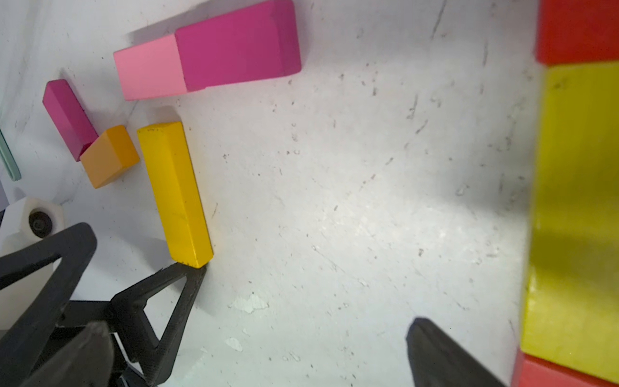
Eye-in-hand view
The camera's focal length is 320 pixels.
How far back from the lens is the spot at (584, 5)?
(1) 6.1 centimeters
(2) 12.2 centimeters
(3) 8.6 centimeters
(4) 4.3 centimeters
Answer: 3
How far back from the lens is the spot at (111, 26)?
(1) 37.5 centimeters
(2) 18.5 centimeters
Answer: 2
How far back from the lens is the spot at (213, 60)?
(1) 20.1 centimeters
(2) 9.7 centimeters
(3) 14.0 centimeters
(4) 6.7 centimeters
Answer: 3
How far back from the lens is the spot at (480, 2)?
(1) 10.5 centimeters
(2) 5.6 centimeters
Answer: 1
